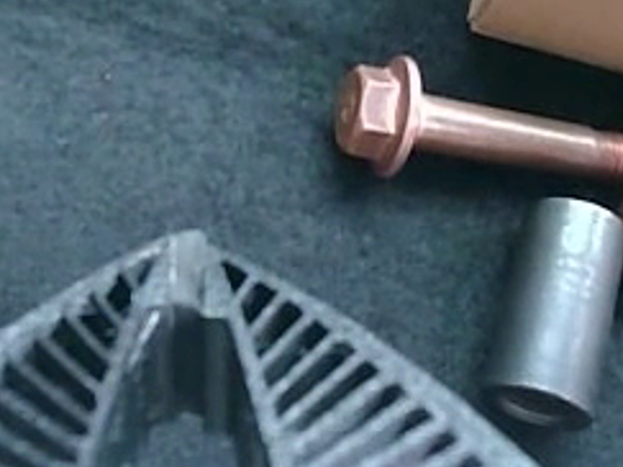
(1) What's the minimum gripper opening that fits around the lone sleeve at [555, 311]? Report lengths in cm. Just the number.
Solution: 1.7
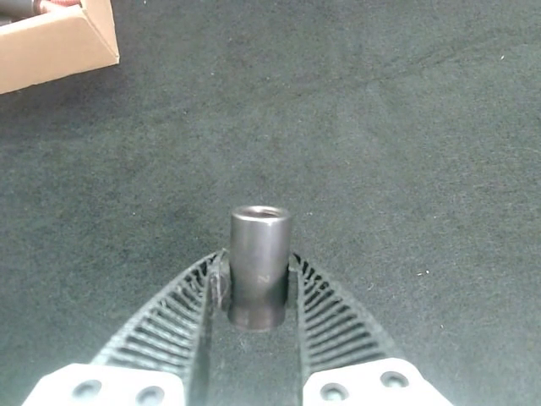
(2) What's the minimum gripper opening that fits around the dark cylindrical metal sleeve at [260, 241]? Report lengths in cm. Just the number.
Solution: 1.8
